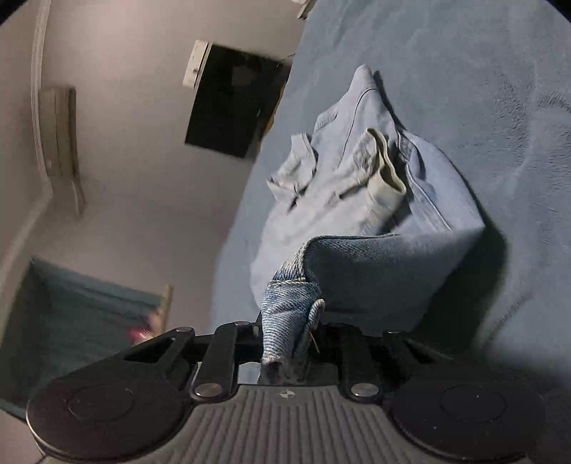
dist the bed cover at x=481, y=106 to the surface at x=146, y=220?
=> About 2.85 meters.
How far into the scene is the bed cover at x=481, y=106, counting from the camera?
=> About 0.18 meters.
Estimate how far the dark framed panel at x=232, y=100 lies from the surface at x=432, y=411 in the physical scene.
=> About 2.04 meters.
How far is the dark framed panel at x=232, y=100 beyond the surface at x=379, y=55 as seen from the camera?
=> About 1.35 meters.
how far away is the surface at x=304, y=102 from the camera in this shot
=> About 0.69 meters.
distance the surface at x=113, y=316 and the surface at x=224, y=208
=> About 1.51 meters.
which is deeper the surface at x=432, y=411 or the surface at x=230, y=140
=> The surface at x=230, y=140.
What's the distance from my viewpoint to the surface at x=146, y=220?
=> About 2.50 meters.
